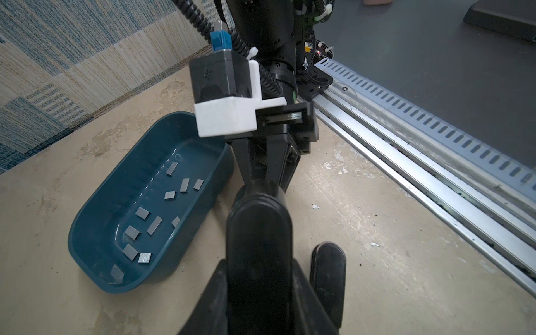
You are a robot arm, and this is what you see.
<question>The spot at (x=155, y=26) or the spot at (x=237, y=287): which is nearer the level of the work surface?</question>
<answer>It's the spot at (x=155, y=26).</answer>
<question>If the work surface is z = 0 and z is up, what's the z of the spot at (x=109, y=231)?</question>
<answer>It's 18 millimeters up.</answer>
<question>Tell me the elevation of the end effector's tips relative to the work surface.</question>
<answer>The tips are 171 millimeters up.</answer>
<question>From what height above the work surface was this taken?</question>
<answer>It's 276 millimeters up.</answer>
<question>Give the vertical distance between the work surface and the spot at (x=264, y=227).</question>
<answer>It's 200 millimeters up.</answer>
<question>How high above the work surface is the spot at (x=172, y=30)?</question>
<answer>It's 64 millimeters up.</answer>
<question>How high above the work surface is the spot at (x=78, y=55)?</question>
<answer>Its height is 110 millimeters.</answer>
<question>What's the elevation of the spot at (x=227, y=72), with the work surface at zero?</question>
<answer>Its height is 217 millimeters.</answer>
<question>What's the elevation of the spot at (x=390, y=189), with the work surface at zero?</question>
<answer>Its height is 0 millimeters.</answer>
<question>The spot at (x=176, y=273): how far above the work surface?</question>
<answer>Its height is 0 millimeters.</answer>
